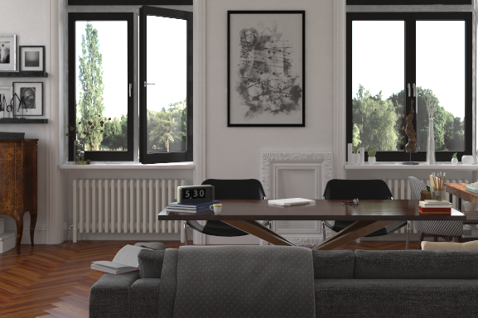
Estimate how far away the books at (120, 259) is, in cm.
396.1
